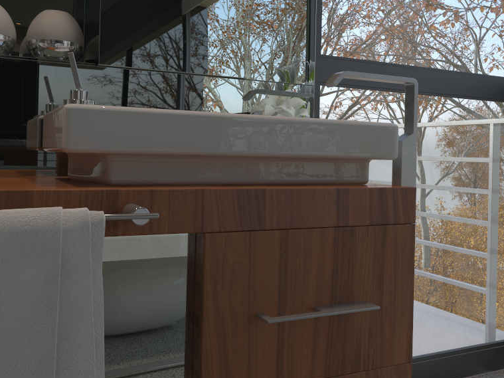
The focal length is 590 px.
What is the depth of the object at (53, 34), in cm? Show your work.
Endpoints: (23, 40), (83, 40)
Physical size ≈ 15.3 cm
Apparent size = 83 − 23 = 60 px
Distance from the camera = focal length × physical size / apparent size = 590 × 15.3 / 60 = 150.4 cm
